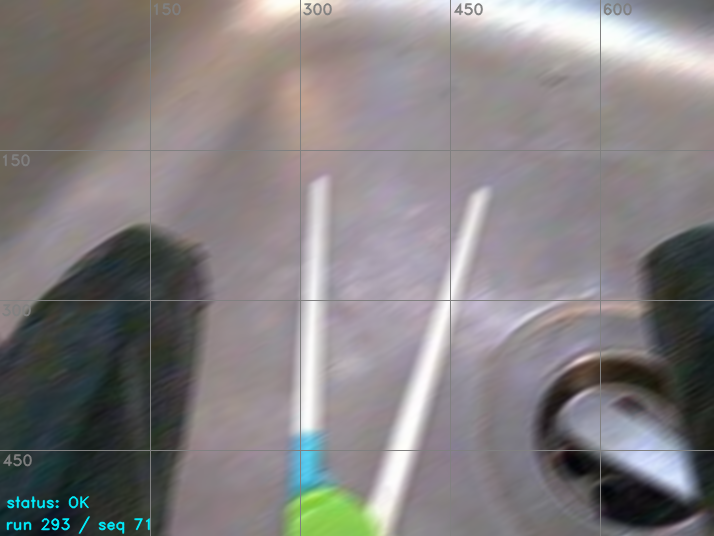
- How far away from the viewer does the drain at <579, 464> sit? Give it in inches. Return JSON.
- {"answer_in": 10.0}
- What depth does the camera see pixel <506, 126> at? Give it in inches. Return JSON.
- {"answer_in": 11.6}
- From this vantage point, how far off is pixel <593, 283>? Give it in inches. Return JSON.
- {"answer_in": 10.5}
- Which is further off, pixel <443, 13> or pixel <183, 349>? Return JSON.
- {"answer": "pixel <443, 13>"}
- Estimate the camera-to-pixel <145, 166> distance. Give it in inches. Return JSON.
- {"answer_in": 10.9}
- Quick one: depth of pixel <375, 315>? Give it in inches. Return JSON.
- {"answer_in": 10.3}
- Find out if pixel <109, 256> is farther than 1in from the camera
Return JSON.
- {"answer": true}
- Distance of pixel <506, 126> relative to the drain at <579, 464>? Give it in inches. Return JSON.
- {"answer_in": 4.5}
